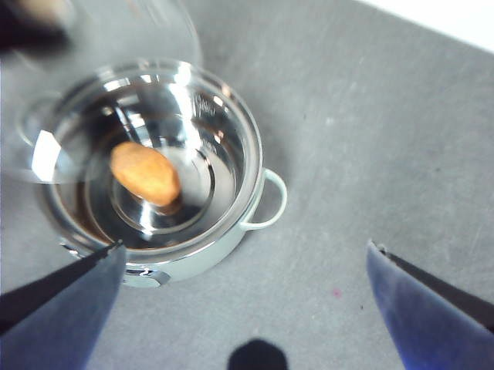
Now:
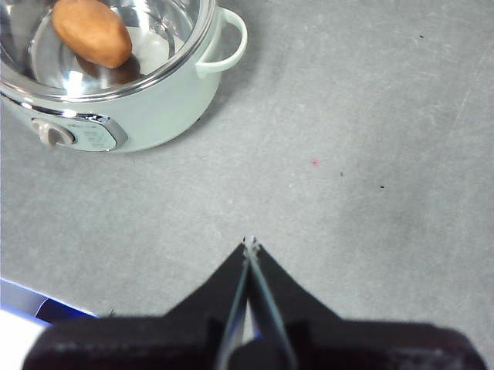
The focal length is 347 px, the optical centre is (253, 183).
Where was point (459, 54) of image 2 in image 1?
[472, 189]
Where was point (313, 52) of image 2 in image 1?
[338, 180]
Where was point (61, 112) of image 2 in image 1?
hidden
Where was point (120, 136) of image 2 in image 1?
[164, 279]
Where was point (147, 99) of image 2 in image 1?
[196, 257]
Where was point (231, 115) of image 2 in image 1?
[260, 240]
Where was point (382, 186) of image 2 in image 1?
hidden
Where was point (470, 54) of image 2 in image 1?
[482, 189]
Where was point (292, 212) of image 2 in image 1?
[314, 345]
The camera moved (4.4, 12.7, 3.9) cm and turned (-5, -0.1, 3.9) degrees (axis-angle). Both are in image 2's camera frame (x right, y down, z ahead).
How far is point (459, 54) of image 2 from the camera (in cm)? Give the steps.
Same point in image 1: (472, 189)
Lens distortion: small
Without the rotation = (472, 189) rotated by (5, 0.1, -3.9) degrees = (473, 144)
Parallax in y = 144 - 54 = 90 px
Pixels from centre = 144 - 183 = -39 px
Depth = (focal length * move down - pixels from centre * move ahead) / parallax = (347 * 12.7 - (-39) * 3.9) / 90 = (4406.9 - (-152.1)) / 90 = 4559 / 90 = 50.7 cm
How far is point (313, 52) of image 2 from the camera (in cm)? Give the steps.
Same point in image 1: (338, 180)
Lens distortion: small
Without the rotation = (338, 180) rotated by (5, 0.1, -3.9) degrees = (338, 144)
Parallax in y = 144 - 52 = 92 px
Pixels from centre = 144 - 183 = -39 px
Depth = (focal length * move down - pixels from centre * move ahead) / parallax = (347 * 12.7 - (-39) * 3.9) / 92 = (4406.9 - (-152.1)) / 92 = 4559 / 92 = 49.6 cm
